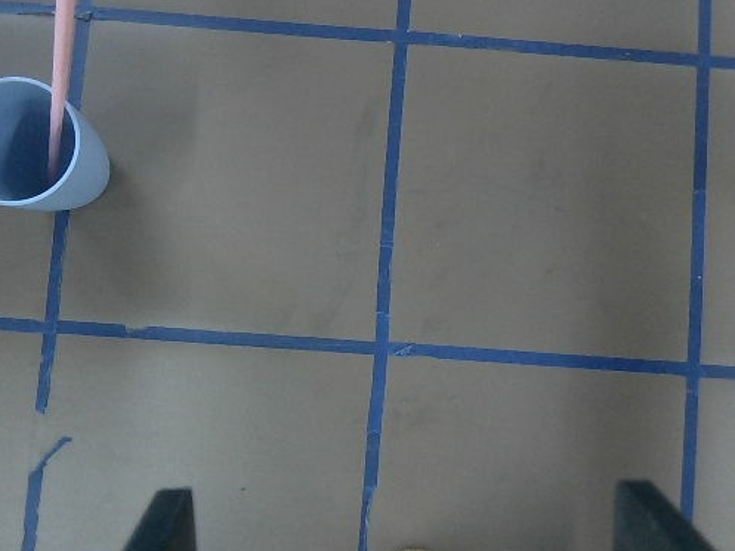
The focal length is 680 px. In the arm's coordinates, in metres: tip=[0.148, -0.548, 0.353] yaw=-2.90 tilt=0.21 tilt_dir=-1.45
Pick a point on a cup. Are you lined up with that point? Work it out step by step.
Cup: at (27, 146)
Going straight down, the gripper lands at: (357, 382)
Offset right in the image ≈ -0.233 m
Offset up in the image ≈ 0.173 m
Image right, in the arm's axes = (cos(yaw), sin(yaw)) = (cos(-2.90), sin(-2.90)) = (-0.971, -0.239)
Image up, in the arm's axes = (-sin(yaw), cos(yaw)) = (0.239, -0.971)
Move = offset right × image right + offset up × image up = -0.233 × (-0.971, -0.239) + 0.173 × (0.239, -0.971) = (0.268, -0.112) m
Goal = tip + move = (0.148, -0.548) + (0.268, -0.112) = (0.416, -0.660) m
Length of the move = √(0.268² + (-0.112)²) = 0.290 m
Lined up (within 0.02 m)? 0.290 ≥ 0.02, so no
